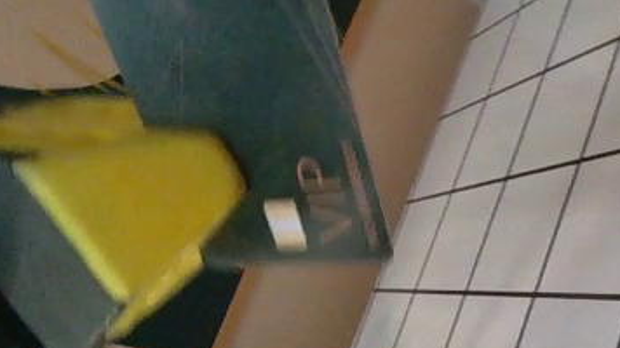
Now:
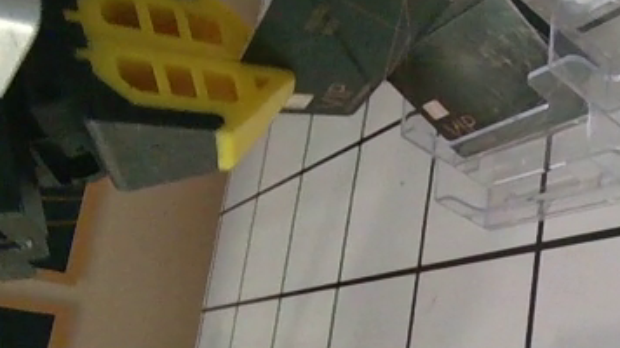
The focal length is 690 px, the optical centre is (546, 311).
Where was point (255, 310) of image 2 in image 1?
[434, 301]
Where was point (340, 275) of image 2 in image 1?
[538, 286]
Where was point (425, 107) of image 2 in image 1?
out of view
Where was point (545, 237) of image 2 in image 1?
out of view
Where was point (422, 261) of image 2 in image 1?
out of view
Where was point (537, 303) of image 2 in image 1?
out of view
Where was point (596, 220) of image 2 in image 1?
out of view
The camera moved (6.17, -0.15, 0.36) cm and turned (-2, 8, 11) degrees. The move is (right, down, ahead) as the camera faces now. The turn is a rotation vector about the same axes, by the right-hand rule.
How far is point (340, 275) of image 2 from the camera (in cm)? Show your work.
Match in image 1: (538, 286)
Lens distortion: small
Corrected for the turn = (538, 286) rotated by (2, -8, -11) degrees = (434, 273)
Shift in x = 434 - 340 = 94 px
Pixels from centre = 434 - 546 = -112 px
Depth = (focal length × move right - pixels from centre × move ahead) / shift = (690 × 6.17 - (-112) × 0.36) / 94 = (4257.3 - (-40.32)) / 94 = 4297.62 / 94 = 45.7 cm
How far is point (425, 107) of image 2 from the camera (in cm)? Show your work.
Match in image 1: out of view, so can't triangulate
Depth by eye ≈ 28.8 cm
